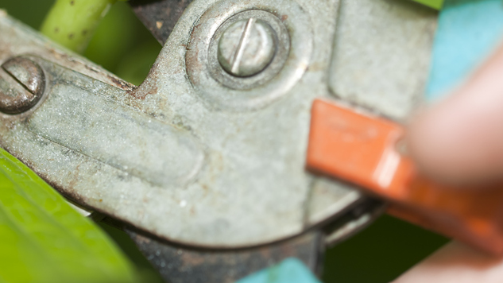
### Teleop here, how wide is the small screw at <246, 48> so I can set the jaws? Answer in a sentence.
It's about 1.1cm across.

### How far back from the lens is the small screw at <246, 48>? Tell me briefly.
Around 13.8cm.

